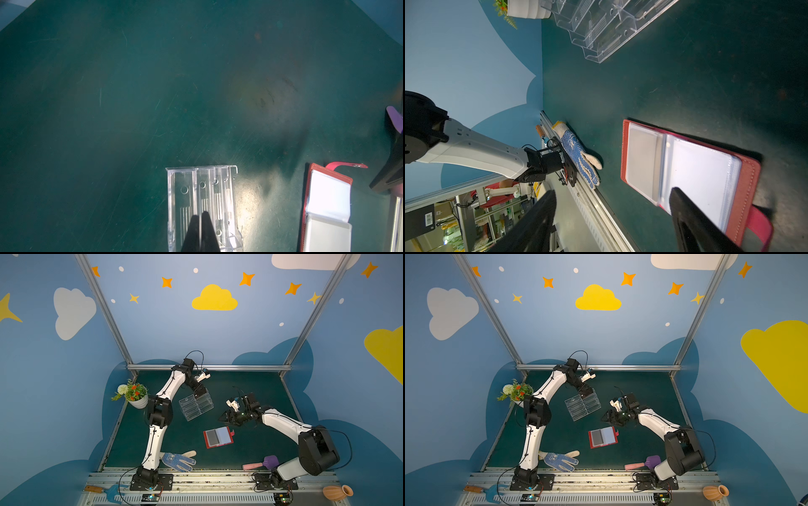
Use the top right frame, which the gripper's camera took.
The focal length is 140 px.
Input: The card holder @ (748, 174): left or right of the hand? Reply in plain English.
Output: From the hand's current position, the card holder @ (748, 174) is to the right.
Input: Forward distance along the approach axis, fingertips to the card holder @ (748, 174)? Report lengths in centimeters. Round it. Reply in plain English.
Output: The gripper's remaining advance to be level with the card holder @ (748, 174) is 3 centimeters.
